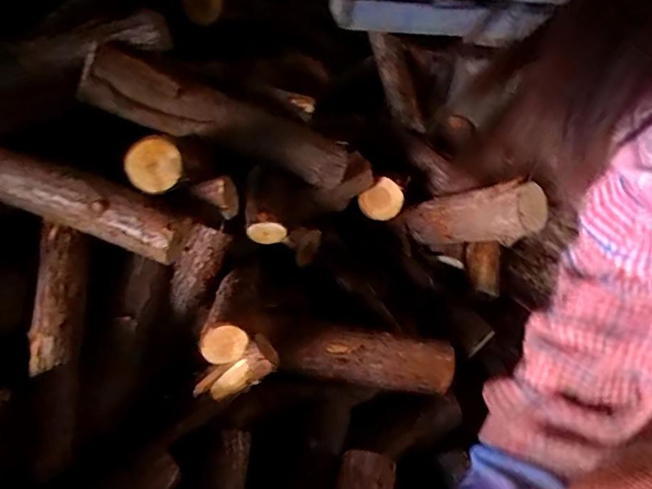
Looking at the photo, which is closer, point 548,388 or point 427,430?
point 548,388

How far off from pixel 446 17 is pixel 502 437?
570mm

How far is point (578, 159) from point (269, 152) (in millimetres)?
1136

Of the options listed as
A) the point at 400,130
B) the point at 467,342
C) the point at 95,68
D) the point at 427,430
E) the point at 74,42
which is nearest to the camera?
the point at 95,68

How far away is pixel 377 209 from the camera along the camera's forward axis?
119.1 cm

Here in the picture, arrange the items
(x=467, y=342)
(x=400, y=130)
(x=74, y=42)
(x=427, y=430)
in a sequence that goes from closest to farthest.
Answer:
(x=74, y=42)
(x=427, y=430)
(x=467, y=342)
(x=400, y=130)

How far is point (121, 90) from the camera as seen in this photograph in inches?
33.11

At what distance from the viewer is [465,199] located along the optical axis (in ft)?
4.096

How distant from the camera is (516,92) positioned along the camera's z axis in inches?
63.82

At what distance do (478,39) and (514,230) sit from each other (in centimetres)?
50.5

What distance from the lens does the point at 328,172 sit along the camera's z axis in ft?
3.365

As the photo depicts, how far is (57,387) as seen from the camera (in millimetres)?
720

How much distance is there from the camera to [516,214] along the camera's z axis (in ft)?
3.611

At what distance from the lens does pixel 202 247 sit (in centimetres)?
93.9

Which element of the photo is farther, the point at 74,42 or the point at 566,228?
the point at 566,228

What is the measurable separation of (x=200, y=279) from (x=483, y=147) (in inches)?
41.77

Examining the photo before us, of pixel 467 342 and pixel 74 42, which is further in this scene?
pixel 467 342

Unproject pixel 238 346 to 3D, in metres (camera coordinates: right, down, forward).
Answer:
(-0.128, 0.148, 0.743)

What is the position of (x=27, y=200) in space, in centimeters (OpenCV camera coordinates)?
(-44.5, -6.5, 76.3)

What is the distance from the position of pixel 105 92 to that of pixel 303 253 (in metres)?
0.538

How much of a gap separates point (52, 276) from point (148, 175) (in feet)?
0.733

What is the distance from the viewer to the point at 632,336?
345 millimetres

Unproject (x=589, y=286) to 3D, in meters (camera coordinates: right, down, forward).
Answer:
(0.186, 0.030, 0.361)
